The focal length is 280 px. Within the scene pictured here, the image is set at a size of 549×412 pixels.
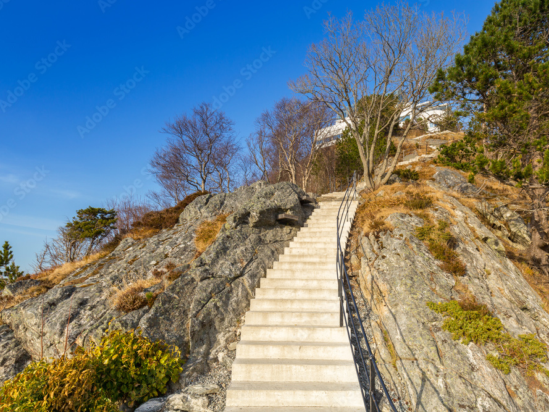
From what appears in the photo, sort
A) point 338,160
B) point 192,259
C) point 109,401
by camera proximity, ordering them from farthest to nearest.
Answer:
point 338,160 > point 192,259 > point 109,401

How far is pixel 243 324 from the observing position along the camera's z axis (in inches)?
291

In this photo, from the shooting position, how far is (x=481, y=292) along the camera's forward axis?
23.7 feet

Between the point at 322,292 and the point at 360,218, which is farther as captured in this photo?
the point at 360,218

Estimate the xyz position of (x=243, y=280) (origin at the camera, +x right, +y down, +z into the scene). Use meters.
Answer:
(-0.92, 2.22, 8.32)

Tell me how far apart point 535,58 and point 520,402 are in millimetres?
10841

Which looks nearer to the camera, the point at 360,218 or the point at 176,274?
the point at 176,274

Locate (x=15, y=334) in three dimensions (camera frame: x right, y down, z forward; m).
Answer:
(-7.45, 3.69, 8.05)

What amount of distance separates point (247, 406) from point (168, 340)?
2544mm

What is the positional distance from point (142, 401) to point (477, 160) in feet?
33.7

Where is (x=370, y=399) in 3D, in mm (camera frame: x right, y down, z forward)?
(1369, 2758, 3972)

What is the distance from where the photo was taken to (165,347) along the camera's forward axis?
6.53 m

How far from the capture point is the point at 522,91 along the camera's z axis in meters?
7.96

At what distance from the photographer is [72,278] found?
1047cm

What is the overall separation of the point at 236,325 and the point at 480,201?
11996 millimetres

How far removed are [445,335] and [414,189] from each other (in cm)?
774

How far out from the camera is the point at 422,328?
638 centimetres

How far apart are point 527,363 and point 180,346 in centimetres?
753

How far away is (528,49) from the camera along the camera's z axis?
8.88 meters

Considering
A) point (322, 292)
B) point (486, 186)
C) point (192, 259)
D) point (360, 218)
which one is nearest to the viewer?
point (322, 292)

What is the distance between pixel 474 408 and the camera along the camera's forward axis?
5113mm

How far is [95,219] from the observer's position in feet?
62.1

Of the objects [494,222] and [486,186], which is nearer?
[494,222]
